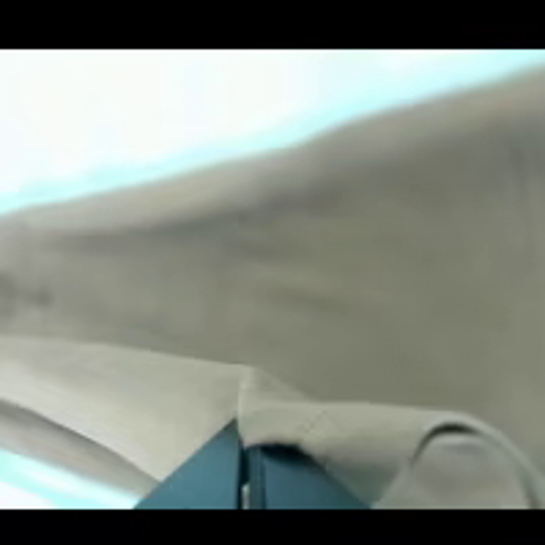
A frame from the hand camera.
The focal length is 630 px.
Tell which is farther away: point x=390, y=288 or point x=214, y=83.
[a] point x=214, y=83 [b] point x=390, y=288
[a]
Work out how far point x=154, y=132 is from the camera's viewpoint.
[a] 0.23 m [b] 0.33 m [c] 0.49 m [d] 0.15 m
[b]
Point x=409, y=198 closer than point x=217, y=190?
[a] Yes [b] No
[a]
